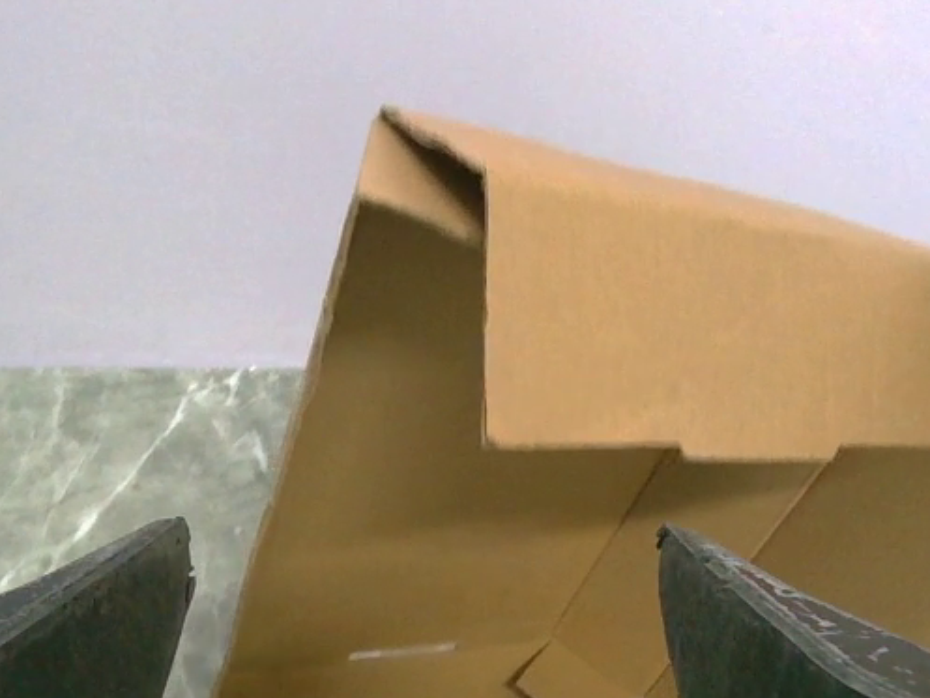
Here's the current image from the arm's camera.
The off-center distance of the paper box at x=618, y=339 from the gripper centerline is 0.044 m to the right.
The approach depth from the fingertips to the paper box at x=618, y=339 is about 0.057 m.
